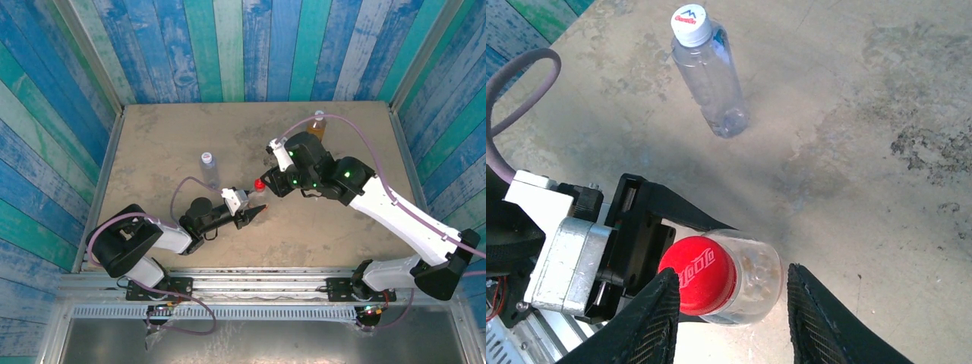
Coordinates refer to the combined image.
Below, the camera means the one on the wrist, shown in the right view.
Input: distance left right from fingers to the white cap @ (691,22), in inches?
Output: left by 1.4 inches
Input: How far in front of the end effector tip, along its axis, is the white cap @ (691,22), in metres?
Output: 0.209 metres
